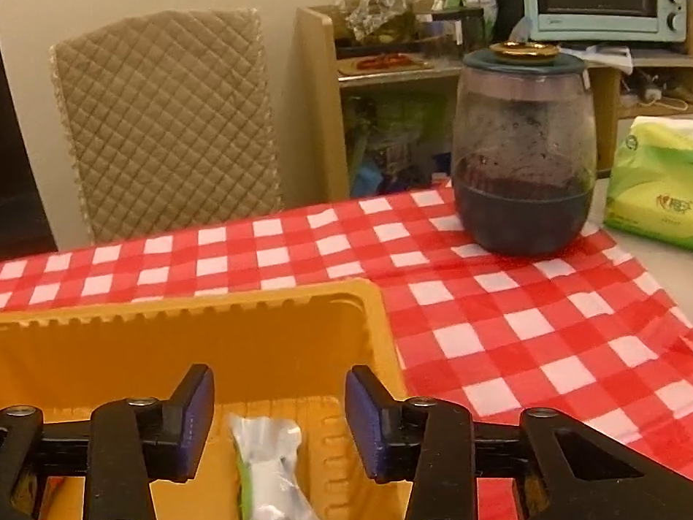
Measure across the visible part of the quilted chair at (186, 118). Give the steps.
Actual size ~ 42.6 cm
Edge pixels: (66, 139), (271, 104)
Size in pixels = sqrt((271 - 66)**2 + (139 - 104)**2) = 208 px
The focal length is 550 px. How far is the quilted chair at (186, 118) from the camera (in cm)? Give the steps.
Distance from the camera = focal length * actual size / size in pixels = 550 * 42.6 / 208 = 112.6 cm
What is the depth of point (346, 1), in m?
1.071
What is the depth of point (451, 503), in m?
0.064
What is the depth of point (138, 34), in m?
1.008
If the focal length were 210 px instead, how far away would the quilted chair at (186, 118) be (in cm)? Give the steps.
Distance from the camera = focal length * actual size / size in pixels = 210 * 42.6 / 208 = 43.0 cm
